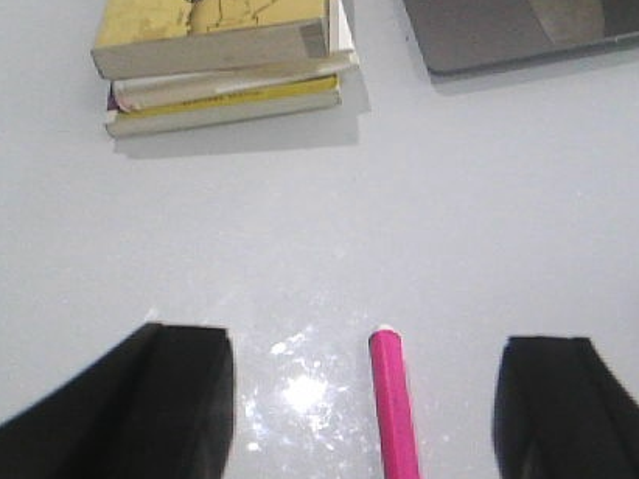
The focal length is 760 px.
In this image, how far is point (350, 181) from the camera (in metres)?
0.46

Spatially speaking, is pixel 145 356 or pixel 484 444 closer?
pixel 145 356

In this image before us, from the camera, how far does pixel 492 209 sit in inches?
16.78

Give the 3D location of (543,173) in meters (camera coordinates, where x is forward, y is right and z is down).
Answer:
(0.437, 0.131, -0.039)

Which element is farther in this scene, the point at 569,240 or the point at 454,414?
the point at 569,240

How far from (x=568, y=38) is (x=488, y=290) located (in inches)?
8.17

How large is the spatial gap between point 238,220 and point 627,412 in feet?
1.20

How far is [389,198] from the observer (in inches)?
17.43

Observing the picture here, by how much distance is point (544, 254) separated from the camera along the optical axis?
1.315 feet

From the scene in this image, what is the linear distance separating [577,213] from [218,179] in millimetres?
214

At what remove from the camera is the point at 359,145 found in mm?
475

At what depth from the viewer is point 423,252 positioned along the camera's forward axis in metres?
0.41

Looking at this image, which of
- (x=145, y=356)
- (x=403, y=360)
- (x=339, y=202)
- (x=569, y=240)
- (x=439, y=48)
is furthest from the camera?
(x=439, y=48)

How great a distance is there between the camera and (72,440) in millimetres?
84

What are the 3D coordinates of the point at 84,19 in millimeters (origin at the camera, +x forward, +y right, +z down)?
(609, -184, -173)

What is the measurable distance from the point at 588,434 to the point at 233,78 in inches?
16.88

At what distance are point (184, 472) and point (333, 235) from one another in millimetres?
345

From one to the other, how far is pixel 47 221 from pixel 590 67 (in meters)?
0.36

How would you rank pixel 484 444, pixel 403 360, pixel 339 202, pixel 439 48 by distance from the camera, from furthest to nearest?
pixel 439 48, pixel 339 202, pixel 403 360, pixel 484 444

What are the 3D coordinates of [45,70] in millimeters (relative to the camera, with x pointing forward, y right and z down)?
(571, -199, -124)

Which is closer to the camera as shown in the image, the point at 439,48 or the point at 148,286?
the point at 148,286

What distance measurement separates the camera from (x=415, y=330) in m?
0.38

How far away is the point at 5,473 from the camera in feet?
0.25
